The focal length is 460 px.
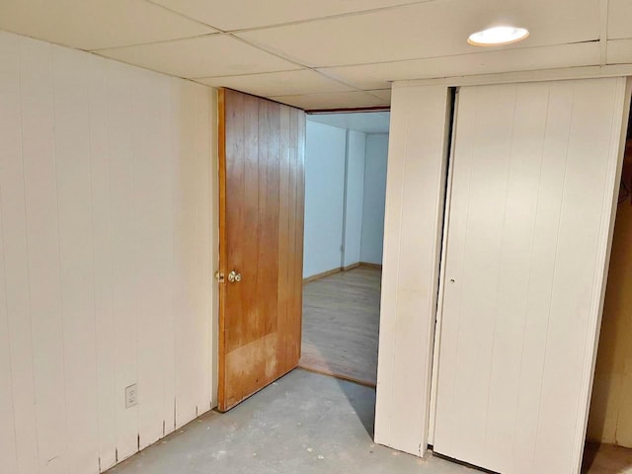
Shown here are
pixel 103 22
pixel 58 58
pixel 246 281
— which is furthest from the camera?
pixel 246 281

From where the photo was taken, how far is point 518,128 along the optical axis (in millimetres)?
2145

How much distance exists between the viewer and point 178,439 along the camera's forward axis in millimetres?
2582

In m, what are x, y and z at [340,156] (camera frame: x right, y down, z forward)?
(0.37, -1.22, 6.94)

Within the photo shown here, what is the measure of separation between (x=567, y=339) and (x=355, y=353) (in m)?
2.05

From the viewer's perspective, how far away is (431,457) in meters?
2.51

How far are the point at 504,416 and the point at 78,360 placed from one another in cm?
208

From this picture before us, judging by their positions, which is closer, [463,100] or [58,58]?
[58,58]

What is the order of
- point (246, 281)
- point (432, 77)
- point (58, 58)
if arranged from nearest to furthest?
point (58, 58) → point (432, 77) → point (246, 281)

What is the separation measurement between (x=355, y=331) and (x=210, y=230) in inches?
87.4

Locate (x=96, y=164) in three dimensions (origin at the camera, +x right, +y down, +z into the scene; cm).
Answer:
(-100, -33, 209)

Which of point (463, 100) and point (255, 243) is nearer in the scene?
point (463, 100)

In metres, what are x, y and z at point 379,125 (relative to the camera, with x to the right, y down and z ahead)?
(0.87, -1.51, 6.22)

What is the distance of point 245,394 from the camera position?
3.07m

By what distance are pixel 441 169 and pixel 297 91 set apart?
958 mm

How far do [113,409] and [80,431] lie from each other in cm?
18

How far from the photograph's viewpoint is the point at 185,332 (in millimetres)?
2689

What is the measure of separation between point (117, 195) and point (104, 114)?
0.38 meters

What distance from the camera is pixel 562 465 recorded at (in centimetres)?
221

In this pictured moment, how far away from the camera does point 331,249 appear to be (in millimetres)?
6969

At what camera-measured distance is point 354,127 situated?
21.6 feet

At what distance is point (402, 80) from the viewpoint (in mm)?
2301

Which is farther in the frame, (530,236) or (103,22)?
(530,236)
